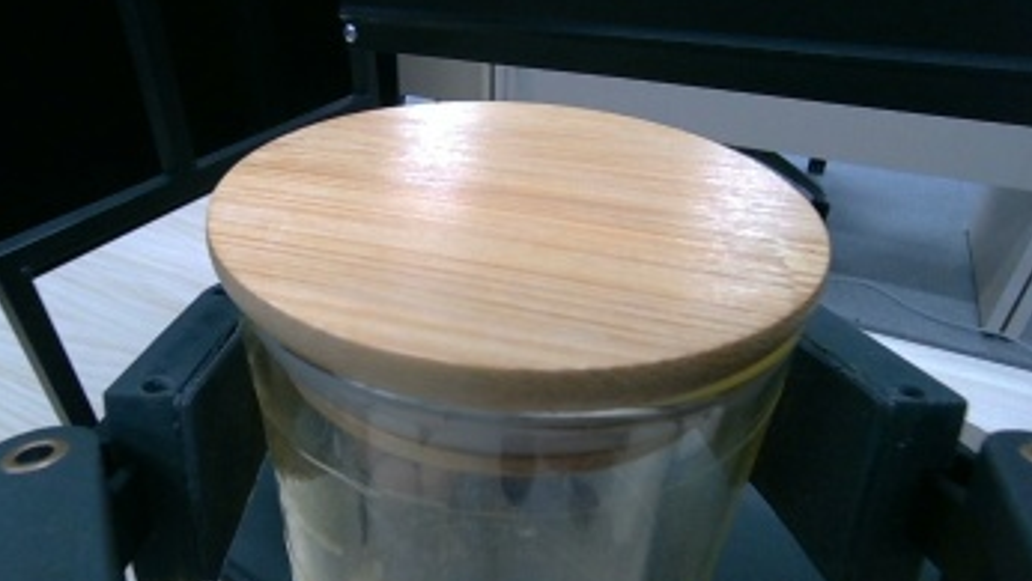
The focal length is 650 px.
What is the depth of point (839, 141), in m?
1.391
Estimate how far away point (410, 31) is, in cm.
30.9
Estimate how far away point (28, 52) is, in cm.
97.6
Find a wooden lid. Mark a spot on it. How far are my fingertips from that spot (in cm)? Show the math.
Where the fingertips would meet: pixel (485, 306), depth ≈ 11.2 cm
Wooden lid: pixel (499, 254), depth ≈ 6.5 cm
Forward = object depth − fingertip depth = 6.5 − 11.2 = -4.7 cm
Right of the fingertips ≈ -0.2 cm
Down from the fingertips ≈ -0.8 cm
Distance = √(forward² + right² + down²) = √((-4.7)² + (-0.2)² + (-0.8)²) = 4.8 cm
